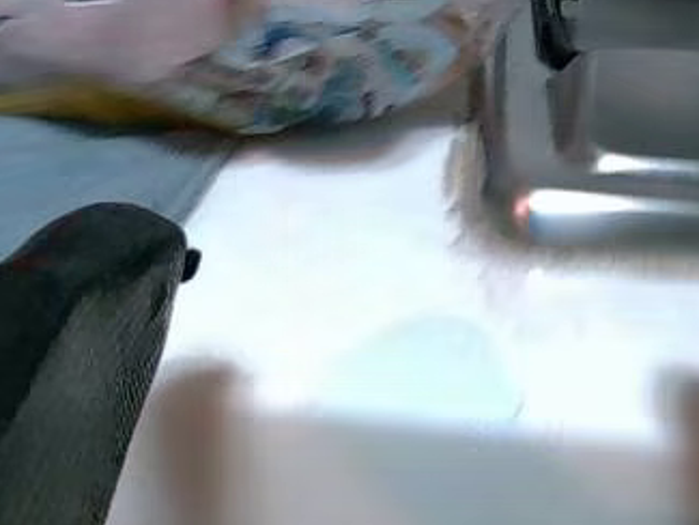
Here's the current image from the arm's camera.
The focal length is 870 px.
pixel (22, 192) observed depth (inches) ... 7
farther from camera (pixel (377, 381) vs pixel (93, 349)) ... pixel (377, 381)
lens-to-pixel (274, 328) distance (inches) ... 6
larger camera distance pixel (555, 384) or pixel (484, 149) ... pixel (484, 149)
